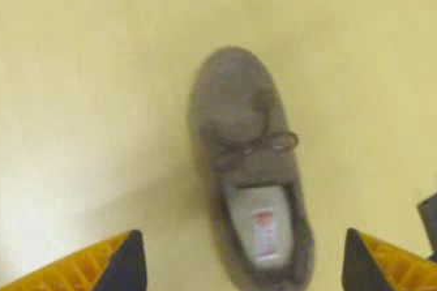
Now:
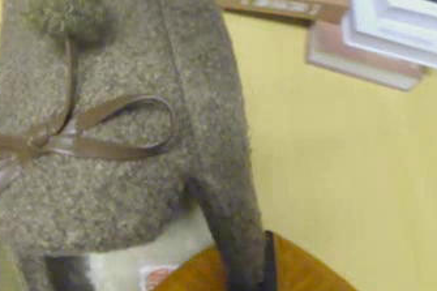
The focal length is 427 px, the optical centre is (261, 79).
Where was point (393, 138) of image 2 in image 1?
[266, 11]
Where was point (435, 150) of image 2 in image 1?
[327, 19]
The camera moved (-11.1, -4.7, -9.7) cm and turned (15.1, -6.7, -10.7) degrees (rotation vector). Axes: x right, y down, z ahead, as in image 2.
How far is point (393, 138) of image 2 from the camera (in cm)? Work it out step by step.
In image 1: (266, 11)
Lens distortion: too large to triangulate
Estimated depth ≈ 53.0 cm
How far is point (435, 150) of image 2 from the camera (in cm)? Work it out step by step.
In image 1: (327, 19)
Lens distortion: too large to triangulate
Estimated depth ≈ 54.3 cm
